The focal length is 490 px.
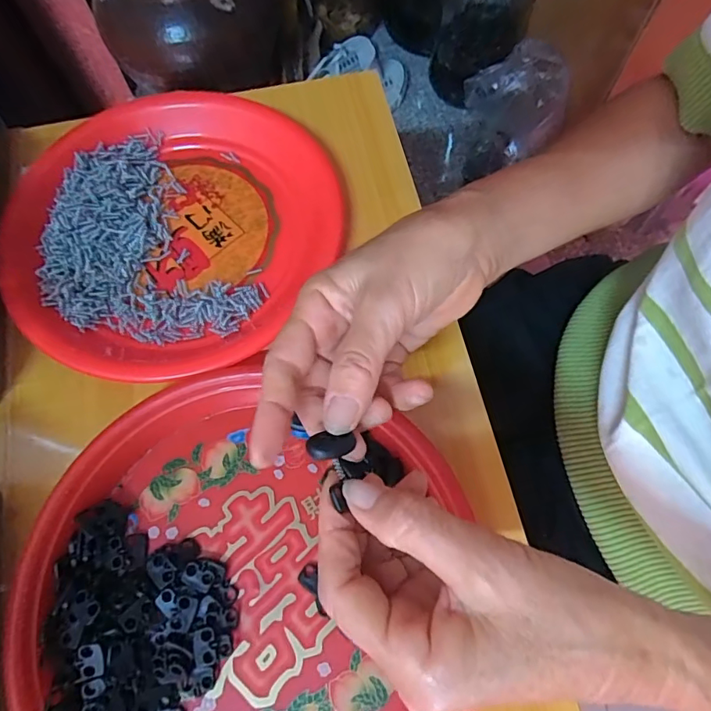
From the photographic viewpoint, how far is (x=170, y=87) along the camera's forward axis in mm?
804

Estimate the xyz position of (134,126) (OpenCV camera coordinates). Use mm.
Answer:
(-172, -178, 378)

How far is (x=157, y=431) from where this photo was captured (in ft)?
0.99

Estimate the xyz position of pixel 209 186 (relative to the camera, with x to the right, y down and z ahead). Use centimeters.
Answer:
(-11.2, -13.0, 37.3)

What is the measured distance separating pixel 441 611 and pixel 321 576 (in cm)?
4.5

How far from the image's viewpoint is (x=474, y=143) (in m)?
0.93

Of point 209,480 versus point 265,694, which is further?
point 209,480

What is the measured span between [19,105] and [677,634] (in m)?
1.21

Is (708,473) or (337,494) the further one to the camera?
(708,473)

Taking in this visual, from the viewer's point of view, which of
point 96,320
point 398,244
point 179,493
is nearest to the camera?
point 398,244

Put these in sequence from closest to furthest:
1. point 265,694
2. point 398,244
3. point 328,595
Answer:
point 328,595
point 398,244
point 265,694

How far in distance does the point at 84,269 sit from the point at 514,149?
0.71 meters

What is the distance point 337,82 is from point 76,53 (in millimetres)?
750

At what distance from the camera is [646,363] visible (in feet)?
0.97

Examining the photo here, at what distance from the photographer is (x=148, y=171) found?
0.37m

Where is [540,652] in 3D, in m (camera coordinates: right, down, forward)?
(0.060, 0.097, 0.159)

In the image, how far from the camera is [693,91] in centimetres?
29.2

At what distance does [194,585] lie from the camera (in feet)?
0.86

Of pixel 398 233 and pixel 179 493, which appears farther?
pixel 179 493

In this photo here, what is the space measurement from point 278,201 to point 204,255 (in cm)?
7.0

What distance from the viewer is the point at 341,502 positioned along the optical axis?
0.645 ft

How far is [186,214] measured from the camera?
362 mm

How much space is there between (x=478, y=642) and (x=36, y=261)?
352 mm
